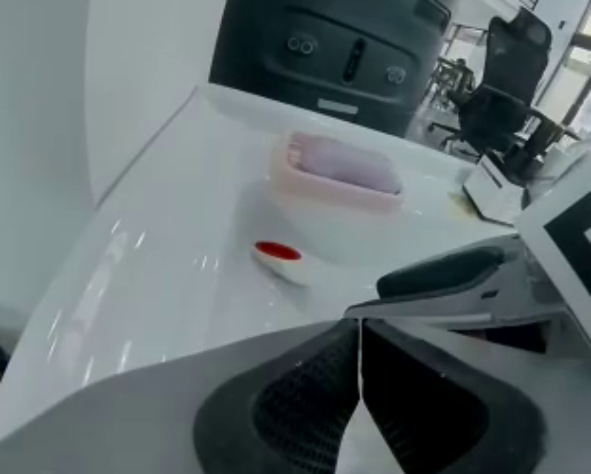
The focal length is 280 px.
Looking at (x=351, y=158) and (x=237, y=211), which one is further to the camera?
(x=351, y=158)

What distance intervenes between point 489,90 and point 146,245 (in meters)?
1.427

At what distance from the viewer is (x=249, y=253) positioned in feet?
0.718

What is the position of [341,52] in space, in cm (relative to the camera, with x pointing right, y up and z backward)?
(7.7, 34.8, -46.4)

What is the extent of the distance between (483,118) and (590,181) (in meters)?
1.528

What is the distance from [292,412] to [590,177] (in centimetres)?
10.5

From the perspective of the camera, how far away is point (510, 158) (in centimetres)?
26.0

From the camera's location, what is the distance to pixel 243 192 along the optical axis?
0.210 m

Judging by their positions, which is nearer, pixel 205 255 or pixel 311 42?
pixel 205 255

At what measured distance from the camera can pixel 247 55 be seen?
1.457 feet

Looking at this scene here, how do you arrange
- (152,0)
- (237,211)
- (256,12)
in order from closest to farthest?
1. (152,0)
2. (237,211)
3. (256,12)

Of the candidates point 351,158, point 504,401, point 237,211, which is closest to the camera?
point 504,401

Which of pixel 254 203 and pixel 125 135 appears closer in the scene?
pixel 125 135

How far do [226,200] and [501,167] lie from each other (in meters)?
0.291

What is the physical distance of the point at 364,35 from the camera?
1.466ft

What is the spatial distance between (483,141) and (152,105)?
1.590m

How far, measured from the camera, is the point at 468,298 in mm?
111

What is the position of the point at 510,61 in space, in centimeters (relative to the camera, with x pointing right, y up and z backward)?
(111.6, 90.5, -104.7)

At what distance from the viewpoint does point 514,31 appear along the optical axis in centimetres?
96.3

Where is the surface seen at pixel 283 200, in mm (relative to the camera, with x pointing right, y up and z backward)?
(-10, 30, -234)

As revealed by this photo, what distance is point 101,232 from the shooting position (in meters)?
0.135

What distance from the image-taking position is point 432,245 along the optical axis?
0.269 meters

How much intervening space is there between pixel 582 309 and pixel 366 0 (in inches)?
22.25
